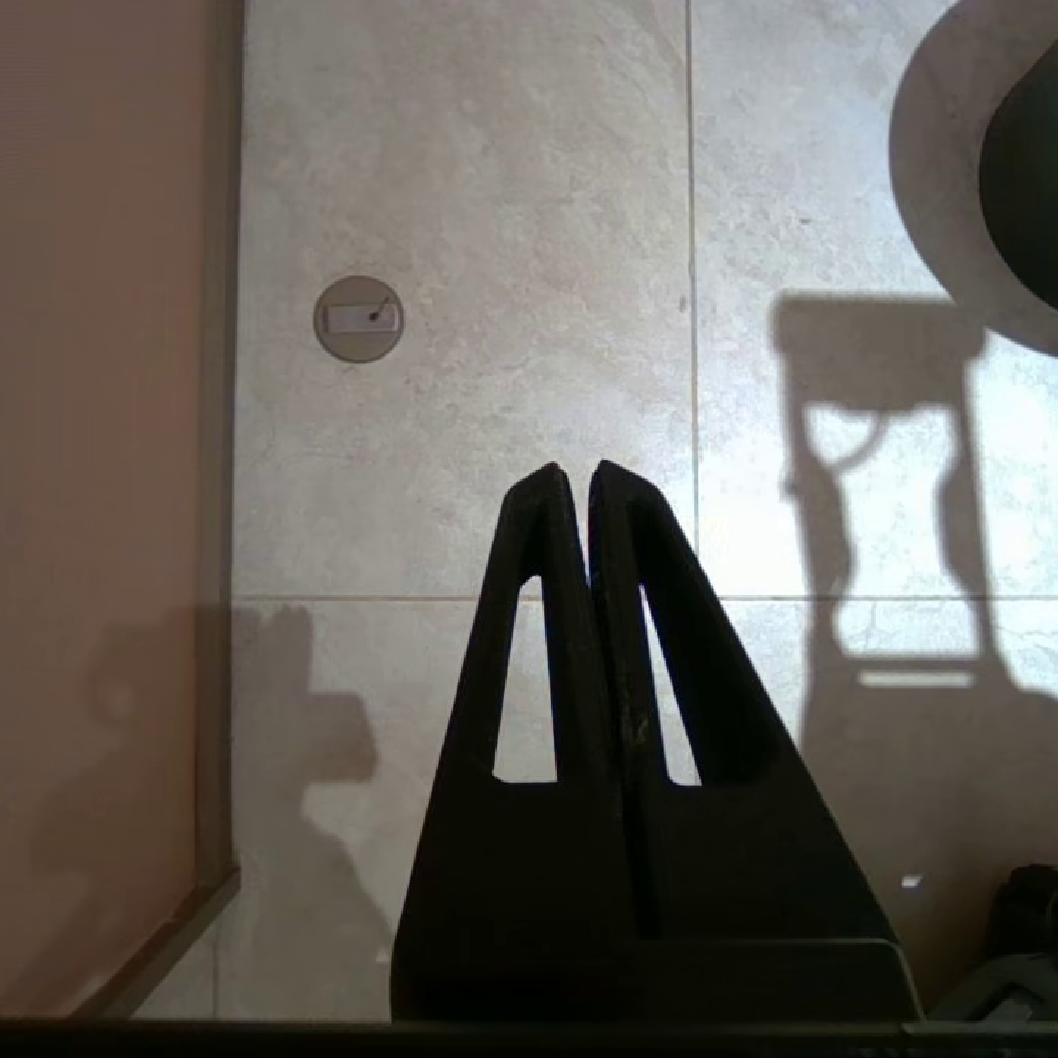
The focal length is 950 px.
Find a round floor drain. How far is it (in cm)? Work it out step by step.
Pixel: (359, 306)
Opposite edges: (315, 319), (403, 319)
Apparent size = 403 - 315 = 88 px
True size ≈ 5.8 cm
Distance from the camera = focal length × true size / apparent size = 950 × 5.8 / 88 = 62.6 cm
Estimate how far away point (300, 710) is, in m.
0.615
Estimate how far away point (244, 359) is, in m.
0.631
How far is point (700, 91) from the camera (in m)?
0.642
